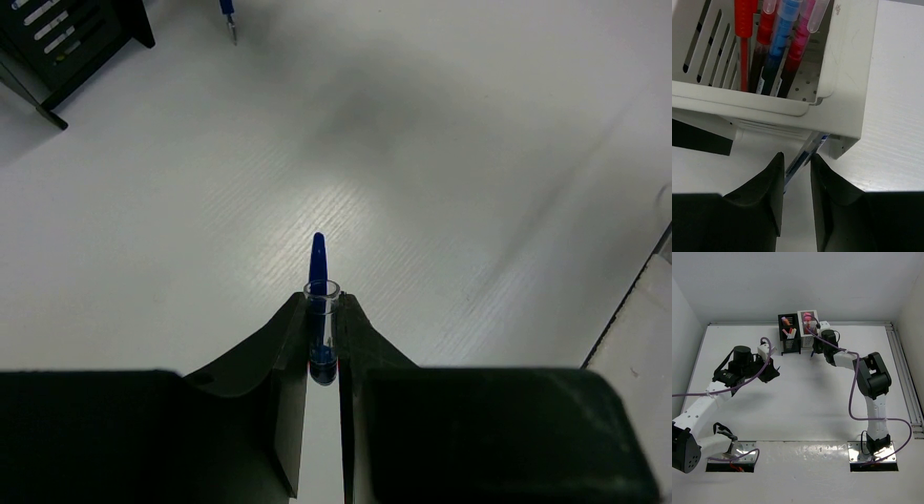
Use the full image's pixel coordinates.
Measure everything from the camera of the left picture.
### Who is nearer to the camera, the spot at x=496, y=80 or the blue pen @ x=318, y=262?
the blue pen @ x=318, y=262

### Who is nearer to the camera, the spot at x=34, y=216 or the spot at x=552, y=201?
the spot at x=34, y=216

### Who is nearer to the camera, the spot at x=87, y=302 or the spot at x=615, y=366?
the spot at x=87, y=302

### Find the distance between the spot at x=79, y=260 and the camera. Answer in millimetres.
308 mm

### What's the depth of the spot at x=57, y=27 in this frame, in millimetres?
271 mm

### What distance is there between the blue pen @ x=318, y=262 and the spot at x=79, y=260, in millimetres?
257 mm

### Now find how far the spot at x=87, y=302 is from the spot at x=615, y=366. Answer in millimetres.
463 mm

